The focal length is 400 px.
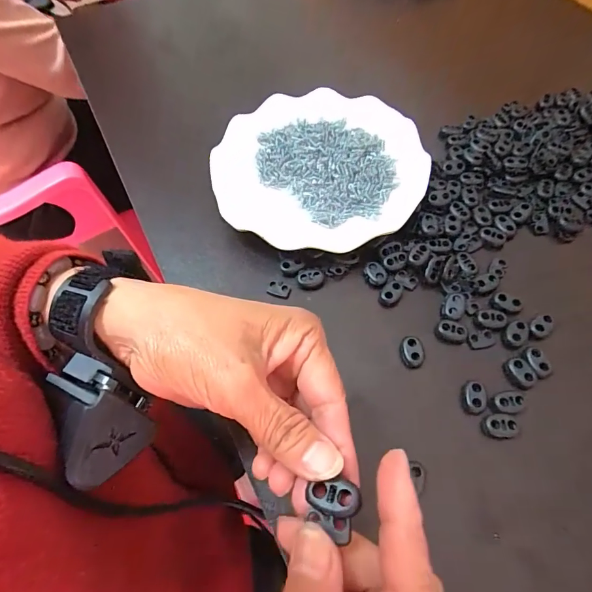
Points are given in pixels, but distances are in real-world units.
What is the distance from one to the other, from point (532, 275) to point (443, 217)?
0.263 ft

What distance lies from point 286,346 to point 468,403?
15.1cm

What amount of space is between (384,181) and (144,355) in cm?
24.8

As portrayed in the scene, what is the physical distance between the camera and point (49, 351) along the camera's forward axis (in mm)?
204

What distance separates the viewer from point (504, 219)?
0.323 meters

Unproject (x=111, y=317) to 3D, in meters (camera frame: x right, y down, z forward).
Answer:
(-0.081, 0.010, 0.175)

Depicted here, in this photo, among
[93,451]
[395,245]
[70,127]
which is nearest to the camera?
[93,451]

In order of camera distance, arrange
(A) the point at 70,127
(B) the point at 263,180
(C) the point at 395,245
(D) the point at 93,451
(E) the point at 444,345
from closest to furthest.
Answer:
(D) the point at 93,451 < (E) the point at 444,345 < (C) the point at 395,245 < (B) the point at 263,180 < (A) the point at 70,127

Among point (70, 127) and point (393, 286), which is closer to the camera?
point (393, 286)

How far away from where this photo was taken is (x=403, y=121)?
356mm

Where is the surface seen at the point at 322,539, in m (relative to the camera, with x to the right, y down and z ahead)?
(0.009, 0.087, 0.141)

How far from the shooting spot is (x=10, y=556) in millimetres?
132

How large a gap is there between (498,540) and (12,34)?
0.768 meters

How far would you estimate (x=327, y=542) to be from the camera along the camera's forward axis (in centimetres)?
14.1

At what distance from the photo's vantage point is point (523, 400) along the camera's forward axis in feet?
0.848

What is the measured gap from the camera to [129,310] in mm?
174

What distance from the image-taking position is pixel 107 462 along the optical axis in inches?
6.64

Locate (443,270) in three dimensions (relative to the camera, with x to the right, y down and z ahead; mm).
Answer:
(111, -19, 300)

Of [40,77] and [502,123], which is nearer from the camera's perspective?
[502,123]

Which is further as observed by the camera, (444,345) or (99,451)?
(444,345)

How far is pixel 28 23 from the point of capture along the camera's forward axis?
1.727 ft

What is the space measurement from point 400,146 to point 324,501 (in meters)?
0.299

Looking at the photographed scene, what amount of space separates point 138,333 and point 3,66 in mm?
651
